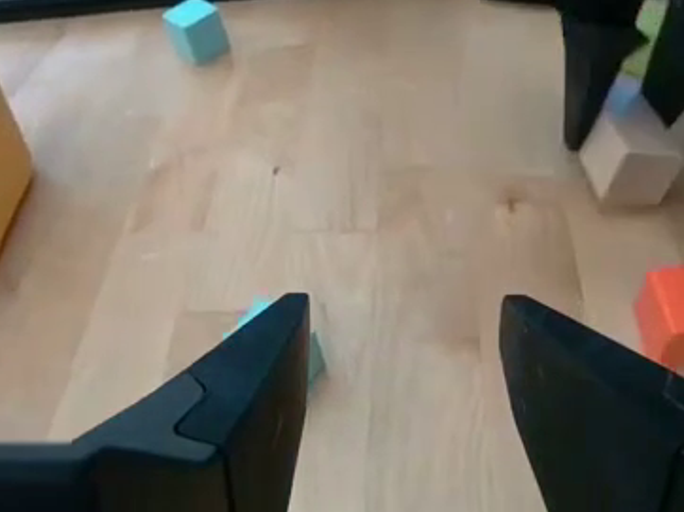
Q1. Vertical misalignment, gripper frame, to the light-blue cube @ (189, 19): how much and which way, in centimeters? Answer in a sentence.
A1. From the hand camera's perspective, the light-blue cube @ (189, 19) is offset from the gripper centerline by 4.5 centimeters up.

Q2. how far r the fingers from the tan block
Answer in centimeters. Answer in a sentence.
A2. The separation between the fingertips and the tan block measures 20.7 centimeters.

Q3. Camera distance of the light-blue cube @ (189, 19), in centimeters? Answer in a sentence.
A3. The range from the camera to the light-blue cube @ (189, 19) is 40.9 centimeters.

Q4. which way to nudge the arm for the light-blue cube @ (189, 19), left or right
Answer in a sentence.
A4. The side of the gripper that the light-blue cube @ (189, 19) is on is the left.

